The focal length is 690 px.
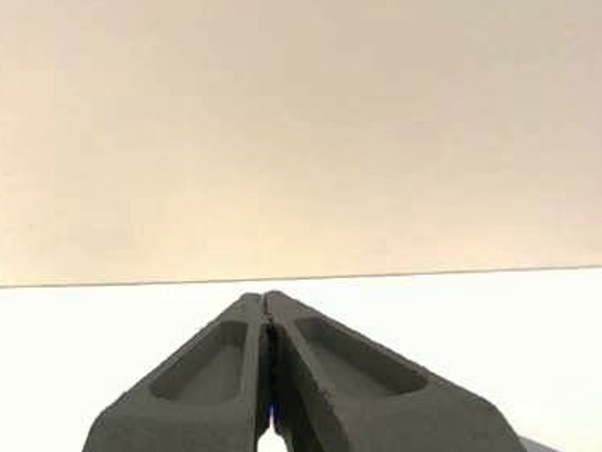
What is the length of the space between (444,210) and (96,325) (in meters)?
0.317

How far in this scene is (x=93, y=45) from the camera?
1.545ft

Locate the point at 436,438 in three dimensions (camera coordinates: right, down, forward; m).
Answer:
(0.015, 0.024, 0.081)

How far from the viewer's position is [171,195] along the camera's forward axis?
561 mm

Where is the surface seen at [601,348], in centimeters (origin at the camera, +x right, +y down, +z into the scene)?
(25.5, 10.5, 63.1)

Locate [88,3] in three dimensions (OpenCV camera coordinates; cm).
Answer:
(-14.5, -15.1, 45.3)

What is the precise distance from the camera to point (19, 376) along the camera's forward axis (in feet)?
1.722

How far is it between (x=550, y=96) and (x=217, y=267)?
1.013 feet

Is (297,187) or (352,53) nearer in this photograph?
(352,53)

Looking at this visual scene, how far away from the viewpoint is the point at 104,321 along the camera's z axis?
22.71 inches

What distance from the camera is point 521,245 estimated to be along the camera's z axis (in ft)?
2.200

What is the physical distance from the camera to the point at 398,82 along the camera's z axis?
0.537 meters

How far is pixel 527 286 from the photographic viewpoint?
26.69 inches

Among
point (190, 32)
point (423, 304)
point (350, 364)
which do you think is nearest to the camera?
point (350, 364)

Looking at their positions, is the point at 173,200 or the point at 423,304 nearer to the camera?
the point at 173,200

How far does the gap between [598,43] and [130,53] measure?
13.91 inches

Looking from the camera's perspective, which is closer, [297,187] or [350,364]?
[350,364]

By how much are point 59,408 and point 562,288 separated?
1.532 feet

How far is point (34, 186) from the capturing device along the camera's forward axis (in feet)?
1.742

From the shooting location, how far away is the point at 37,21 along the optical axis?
453 mm

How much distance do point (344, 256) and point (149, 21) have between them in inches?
10.99

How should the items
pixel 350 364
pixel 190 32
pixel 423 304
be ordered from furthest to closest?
pixel 423 304, pixel 190 32, pixel 350 364

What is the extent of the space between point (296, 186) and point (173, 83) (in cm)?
13.8
